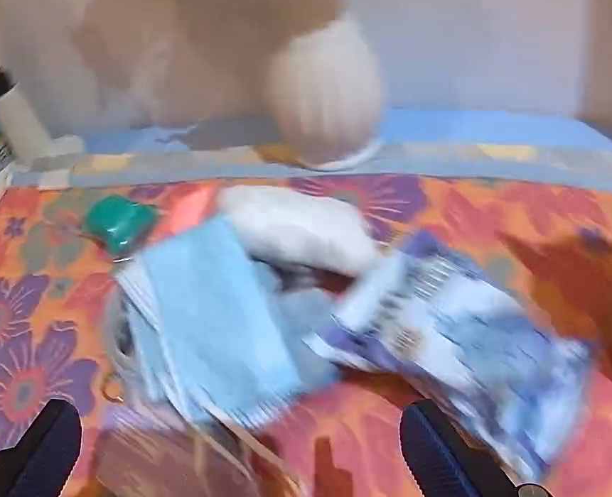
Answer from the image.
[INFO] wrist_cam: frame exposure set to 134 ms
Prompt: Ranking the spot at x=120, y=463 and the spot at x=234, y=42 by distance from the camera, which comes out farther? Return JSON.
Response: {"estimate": "spot at x=234, y=42"}

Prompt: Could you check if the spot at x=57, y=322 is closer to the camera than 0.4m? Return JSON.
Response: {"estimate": true}

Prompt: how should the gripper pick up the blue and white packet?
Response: gently, it looks soft and could crumple

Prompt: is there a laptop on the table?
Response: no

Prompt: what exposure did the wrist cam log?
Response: 134 ms

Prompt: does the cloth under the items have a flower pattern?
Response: yes, it does

